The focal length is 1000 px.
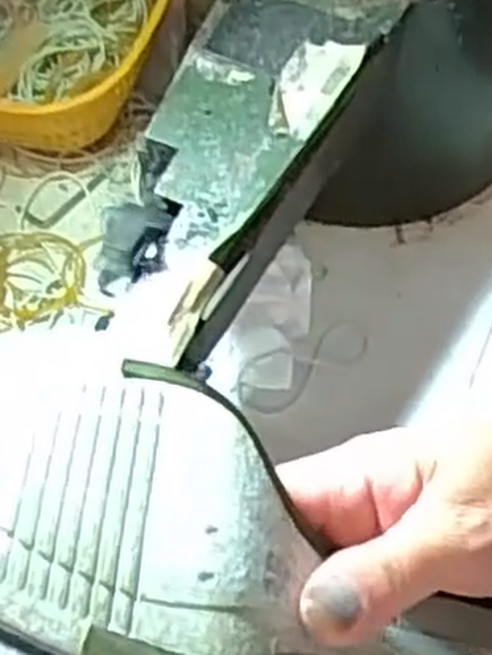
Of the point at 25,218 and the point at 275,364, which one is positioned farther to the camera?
the point at 25,218

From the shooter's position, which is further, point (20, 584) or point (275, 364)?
point (275, 364)

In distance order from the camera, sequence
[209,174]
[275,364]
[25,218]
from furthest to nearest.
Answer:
[25,218] → [275,364] → [209,174]

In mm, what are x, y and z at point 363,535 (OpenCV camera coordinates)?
(35, 61, 291)

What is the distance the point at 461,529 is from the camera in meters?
0.28

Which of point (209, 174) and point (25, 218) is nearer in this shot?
point (209, 174)

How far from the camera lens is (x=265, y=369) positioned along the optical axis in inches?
23.18

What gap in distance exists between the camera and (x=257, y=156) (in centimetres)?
43.8

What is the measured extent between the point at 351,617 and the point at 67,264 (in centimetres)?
40.6

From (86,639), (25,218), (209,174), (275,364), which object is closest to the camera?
(86,639)

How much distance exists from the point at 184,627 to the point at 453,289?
0.42 metres

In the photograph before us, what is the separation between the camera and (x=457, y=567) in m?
0.28

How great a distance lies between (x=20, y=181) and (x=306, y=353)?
226 mm

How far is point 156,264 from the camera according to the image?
407 millimetres

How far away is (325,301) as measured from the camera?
0.61m

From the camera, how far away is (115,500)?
0.26 meters

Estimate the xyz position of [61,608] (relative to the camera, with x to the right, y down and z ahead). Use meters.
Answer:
(-0.044, 0.068, 0.239)

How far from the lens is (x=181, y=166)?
43.5cm

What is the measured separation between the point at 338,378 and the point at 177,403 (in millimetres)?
323

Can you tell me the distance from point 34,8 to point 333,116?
0.28 metres

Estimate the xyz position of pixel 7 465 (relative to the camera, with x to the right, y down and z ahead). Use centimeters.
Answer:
(-6.2, 3.6, 26.1)

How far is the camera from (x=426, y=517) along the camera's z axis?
27.8cm

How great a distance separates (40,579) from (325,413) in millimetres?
348
